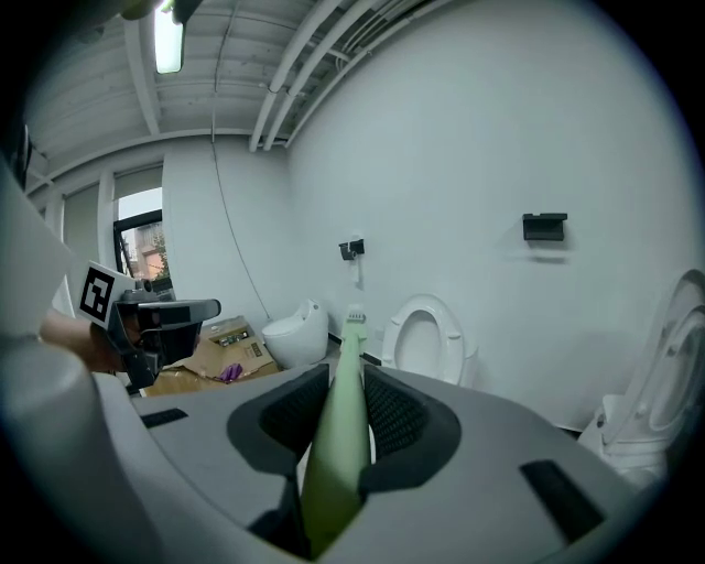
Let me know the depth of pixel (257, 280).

1.84 meters

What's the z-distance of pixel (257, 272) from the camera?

1.83 meters

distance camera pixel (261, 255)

1.85 meters

